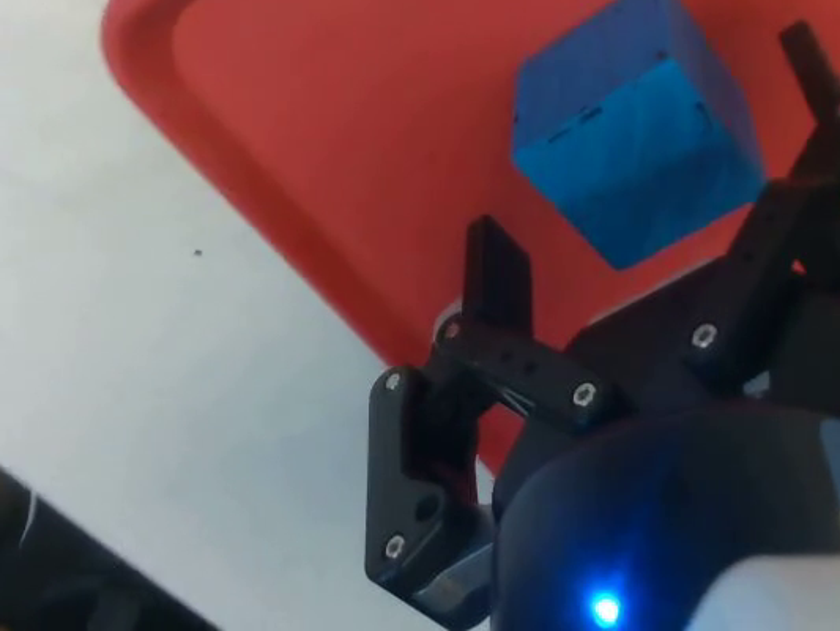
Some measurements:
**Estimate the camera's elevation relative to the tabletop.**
about 0.260 m

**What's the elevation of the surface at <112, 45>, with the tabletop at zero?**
about 0.018 m

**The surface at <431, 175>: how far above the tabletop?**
about 0.000 m

